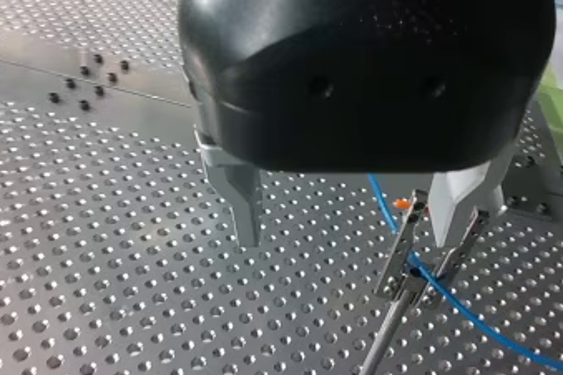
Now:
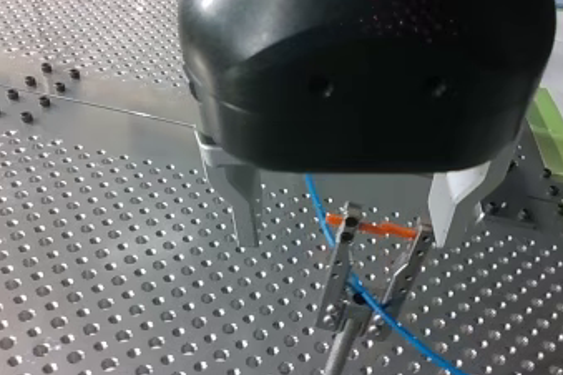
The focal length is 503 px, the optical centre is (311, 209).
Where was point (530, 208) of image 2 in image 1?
[548, 202]
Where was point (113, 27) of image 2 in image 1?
[156, 20]
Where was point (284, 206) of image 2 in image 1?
[322, 194]
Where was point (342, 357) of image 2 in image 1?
[396, 322]
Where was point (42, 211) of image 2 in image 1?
[107, 192]
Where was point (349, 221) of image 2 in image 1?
[417, 205]
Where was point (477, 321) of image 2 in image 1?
[500, 302]
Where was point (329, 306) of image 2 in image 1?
[390, 278]
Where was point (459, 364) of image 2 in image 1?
[483, 339]
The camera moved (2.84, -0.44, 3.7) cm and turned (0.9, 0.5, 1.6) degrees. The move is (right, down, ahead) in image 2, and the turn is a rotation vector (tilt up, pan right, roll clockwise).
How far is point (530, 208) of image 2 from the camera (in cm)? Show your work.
In image 1: (548, 202)
Lens distortion: small
Corrected for the turn = (548, 202) rotated by (-0.9, -0.5, -1.6) degrees = (542, 203)
Parallax in x = 542 - 530 = 12 px
Pixels from centre = 542 - 311 = 231 px
Depth = (focal length * move right - pixels from centre * move ahead) / parallax = (503 * 2.84 - 231 * 3.7) / 12 = (1428.52 - 854.7) / 12 = 573.82 / 12 = 47.8 cm
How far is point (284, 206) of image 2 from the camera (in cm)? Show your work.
In image 1: (322, 194)
Lens distortion: small
Corrected for the turn = (322, 194) rotated by (-0.9, -0.5, -1.6) degrees = (317, 202)
Parallax in x = 317 - 284 = 33 px
Pixels from centre = 317 - 311 = 6 px
Depth = (focal length * move right - pixels from centre * move ahead) / parallax = (503 * 2.84 - 6 * 3.7) / 33 = (1428.52 - 22.2) / 33 = 1406.32 / 33 = 42.6 cm
